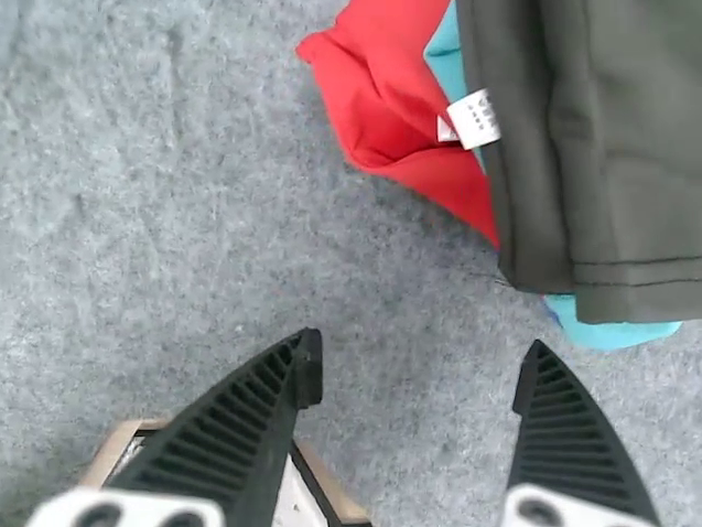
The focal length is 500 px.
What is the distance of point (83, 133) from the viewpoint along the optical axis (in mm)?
209

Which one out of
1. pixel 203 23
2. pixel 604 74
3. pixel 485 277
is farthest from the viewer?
pixel 485 277

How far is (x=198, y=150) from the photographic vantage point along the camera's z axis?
0.709 feet

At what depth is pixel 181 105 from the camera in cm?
21.3

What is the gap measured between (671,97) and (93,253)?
8.71 inches

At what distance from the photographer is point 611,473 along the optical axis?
0.271 ft

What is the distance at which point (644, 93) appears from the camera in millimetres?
143

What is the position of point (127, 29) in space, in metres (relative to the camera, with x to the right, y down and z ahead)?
(-0.092, -0.096, 0.207)

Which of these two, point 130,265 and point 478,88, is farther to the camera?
point 130,265

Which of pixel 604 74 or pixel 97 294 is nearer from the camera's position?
pixel 604 74

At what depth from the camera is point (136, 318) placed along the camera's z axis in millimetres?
221

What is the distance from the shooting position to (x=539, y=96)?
14.3 cm

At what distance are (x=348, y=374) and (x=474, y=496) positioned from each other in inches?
3.72

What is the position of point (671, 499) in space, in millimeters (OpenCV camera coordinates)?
(178, 131, 271)

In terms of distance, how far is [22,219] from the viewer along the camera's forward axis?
210mm

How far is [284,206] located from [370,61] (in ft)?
0.245

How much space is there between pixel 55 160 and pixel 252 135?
0.266ft
